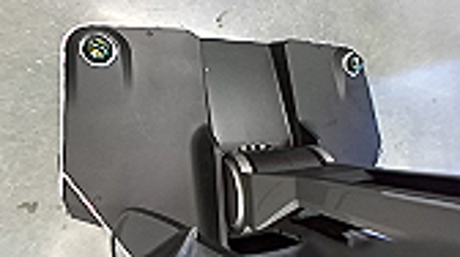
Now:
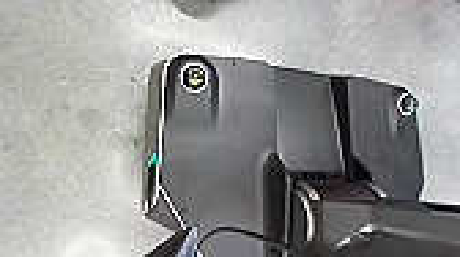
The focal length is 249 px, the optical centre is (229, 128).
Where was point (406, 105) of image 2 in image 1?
[352, 64]
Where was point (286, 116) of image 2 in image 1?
[220, 87]
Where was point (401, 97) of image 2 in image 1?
[345, 56]
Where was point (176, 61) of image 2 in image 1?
[75, 34]
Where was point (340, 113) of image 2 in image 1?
[282, 79]
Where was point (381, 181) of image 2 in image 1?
[332, 145]
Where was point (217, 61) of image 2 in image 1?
[126, 31]
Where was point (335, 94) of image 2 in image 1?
[275, 61]
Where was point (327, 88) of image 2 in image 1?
[267, 57]
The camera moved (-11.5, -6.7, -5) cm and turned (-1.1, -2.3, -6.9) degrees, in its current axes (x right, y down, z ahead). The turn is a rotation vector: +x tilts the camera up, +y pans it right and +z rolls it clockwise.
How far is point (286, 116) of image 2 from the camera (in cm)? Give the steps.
Same point in image 1: (220, 87)
Lens distortion: small
Without the rotation = (220, 87) rotated by (1.1, 2.3, 6.9) degrees = (235, 82)
Shift in x = 235 - 286 = -51 px
Pixels from centre = 235 - 229 = 6 px
Depth = (focal length * move right - pixels from centre * move ahead) / shift = (249 * (-11.5) - 6 * (-5)) / (-51) = (-2863.5 - (-30)) / (-51) = -2833.5 / (-51) = 55.6 cm
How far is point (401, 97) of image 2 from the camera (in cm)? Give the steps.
Same point in image 1: (345, 56)
Lens distortion: small
Without the rotation = (345, 56) rotated by (1.1, 2.3, 6.9) degrees = (366, 65)
Shift in x = 366 - 401 = -35 px
Pixels from centre = 366 - 229 = 137 px
Depth = (focal length * move right - pixels from centre * move ahead) / shift = (249 * (-11.5) - 137 * (-5)) / (-35) = (-2863.5 - (-685)) / (-35) = -2178.5 / (-35) = 62.2 cm
